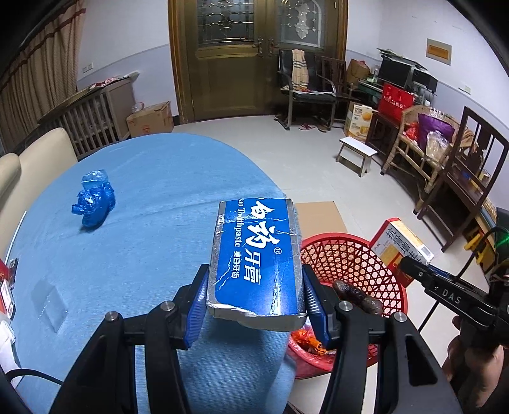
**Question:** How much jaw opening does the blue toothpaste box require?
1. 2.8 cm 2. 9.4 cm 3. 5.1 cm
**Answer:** 3. 5.1 cm

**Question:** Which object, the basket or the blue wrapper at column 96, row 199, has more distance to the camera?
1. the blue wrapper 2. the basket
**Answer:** 2. the basket

